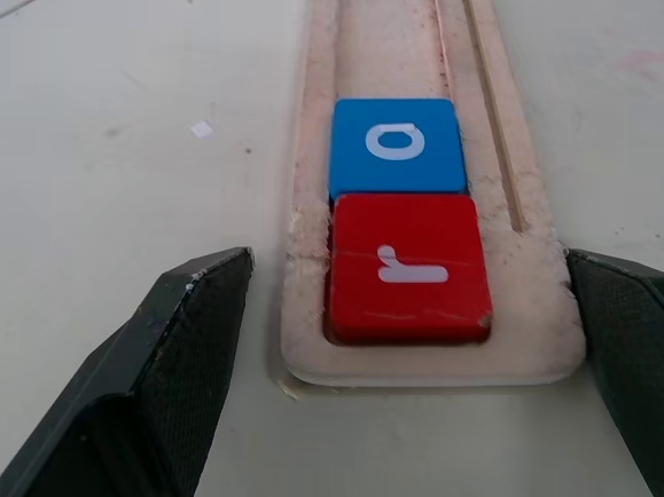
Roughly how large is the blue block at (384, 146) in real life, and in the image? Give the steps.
Real size ≈ 3.0 cm
Endpoints: (332, 149), (460, 143)
Size in the image = √((460 − 332)² + (149 − 143)²) = 128 px
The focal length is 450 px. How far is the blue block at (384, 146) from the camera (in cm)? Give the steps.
Distance = focal length × real size ÷ size in the image = 450 × 3.0 ÷ 128 = 10.5 cm
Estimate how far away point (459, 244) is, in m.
0.091
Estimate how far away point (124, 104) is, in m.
0.129
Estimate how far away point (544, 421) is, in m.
0.087
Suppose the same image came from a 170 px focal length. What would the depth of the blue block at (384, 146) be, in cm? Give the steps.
Distance = focal length × real size ÷ size in the image = 170 × 3.0 ÷ 128 = 4.0 cm
